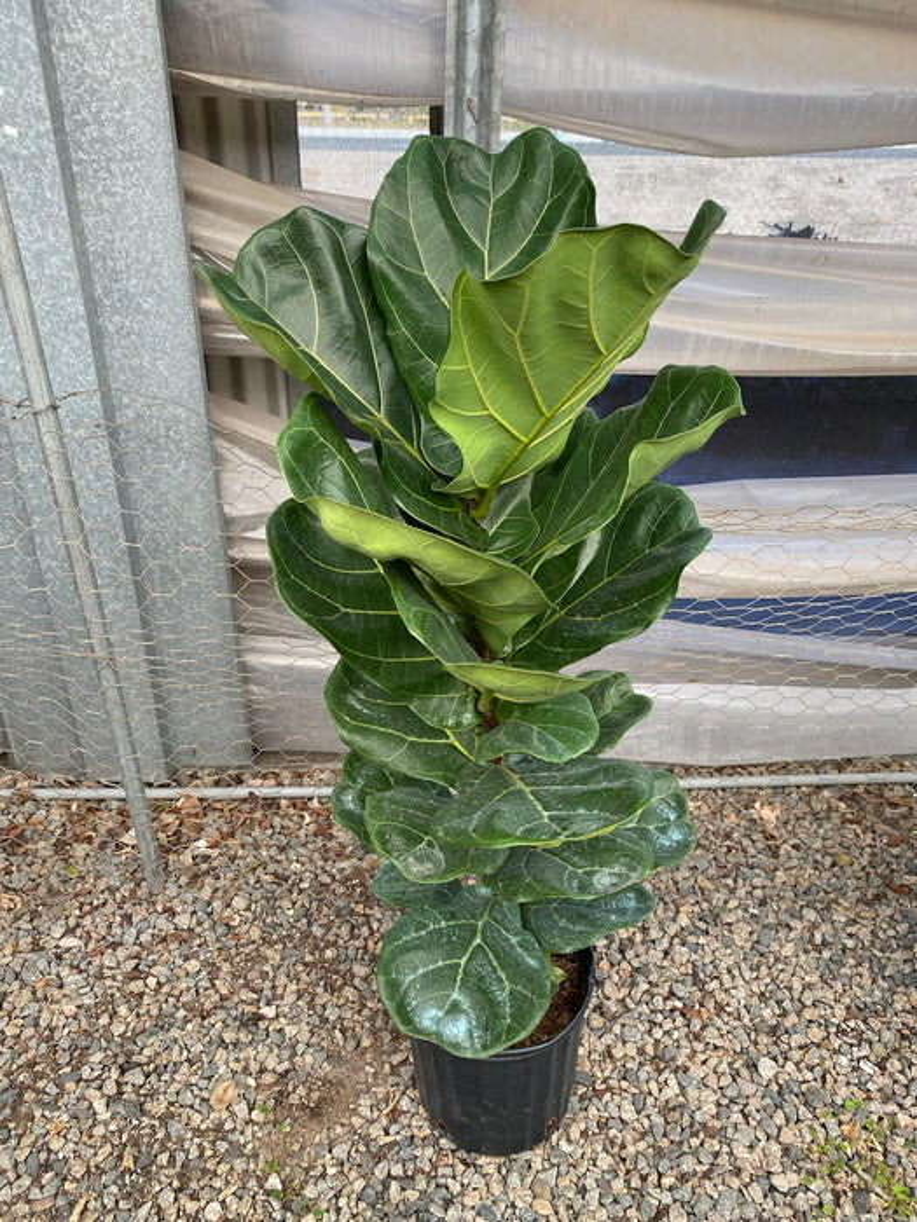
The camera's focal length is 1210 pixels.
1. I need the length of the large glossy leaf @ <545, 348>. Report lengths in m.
Roughly 0.358 metres.
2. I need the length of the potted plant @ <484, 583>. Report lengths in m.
Roughly 1.177 metres.
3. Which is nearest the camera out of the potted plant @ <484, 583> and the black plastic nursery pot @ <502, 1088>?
The potted plant.
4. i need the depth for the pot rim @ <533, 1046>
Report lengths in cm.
Roughly 186.8 centimetres.
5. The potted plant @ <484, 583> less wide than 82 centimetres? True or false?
True.
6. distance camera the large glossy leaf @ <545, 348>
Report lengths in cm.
Roughly 113.4 centimetres.
